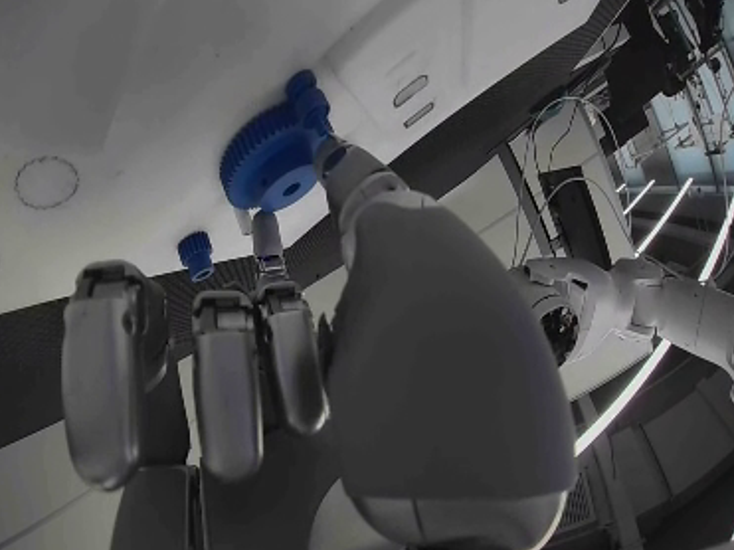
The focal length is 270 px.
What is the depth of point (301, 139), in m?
0.125
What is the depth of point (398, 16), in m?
0.089
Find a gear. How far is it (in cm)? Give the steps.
Location: (275, 161)
Edge pixels: (231, 203), (329, 105)
Span in pixels = sqrt((329 - 231)^2 + (203 - 105)^2) = 139 px
Physical span ≈ 6.4 cm
Distance from the camera = focal length * physical span / span in pixels = 270 * 6.4 / 139 = 12.4 cm
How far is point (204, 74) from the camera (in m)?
0.075
